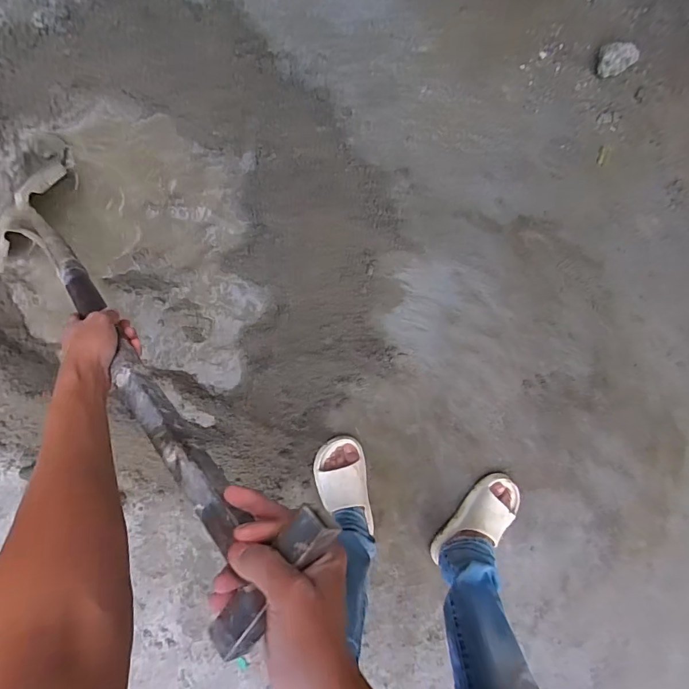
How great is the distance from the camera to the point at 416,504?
0.991 m

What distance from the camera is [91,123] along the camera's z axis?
2.579 feet

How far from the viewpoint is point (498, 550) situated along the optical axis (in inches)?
40.33

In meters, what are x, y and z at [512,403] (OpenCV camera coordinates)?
(0.391, 0.137, 0.978)

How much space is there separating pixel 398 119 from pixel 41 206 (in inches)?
28.77

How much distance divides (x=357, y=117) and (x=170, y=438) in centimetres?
77.1

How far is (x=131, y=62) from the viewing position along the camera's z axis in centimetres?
75.6

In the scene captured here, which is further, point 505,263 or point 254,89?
point 505,263

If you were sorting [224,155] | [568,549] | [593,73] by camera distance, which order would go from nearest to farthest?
[224,155]
[593,73]
[568,549]

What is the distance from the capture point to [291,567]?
0.275 meters

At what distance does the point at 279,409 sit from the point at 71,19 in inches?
33.41

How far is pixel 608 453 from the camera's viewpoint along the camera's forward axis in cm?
98.6

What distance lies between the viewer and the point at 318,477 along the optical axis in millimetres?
948

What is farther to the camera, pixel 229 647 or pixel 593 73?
pixel 593 73

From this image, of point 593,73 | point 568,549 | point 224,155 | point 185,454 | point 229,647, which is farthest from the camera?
point 568,549

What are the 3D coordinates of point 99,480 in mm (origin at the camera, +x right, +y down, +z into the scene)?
(-202, 112, 345)

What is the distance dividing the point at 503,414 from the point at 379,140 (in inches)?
26.38

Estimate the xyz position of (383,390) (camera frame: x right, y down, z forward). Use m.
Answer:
(0.092, 0.108, 0.985)

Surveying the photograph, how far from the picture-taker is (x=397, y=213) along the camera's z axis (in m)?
0.903

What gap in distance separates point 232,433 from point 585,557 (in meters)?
0.904

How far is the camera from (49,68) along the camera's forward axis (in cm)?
76.4

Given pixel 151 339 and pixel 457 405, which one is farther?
pixel 457 405

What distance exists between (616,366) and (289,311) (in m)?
0.768
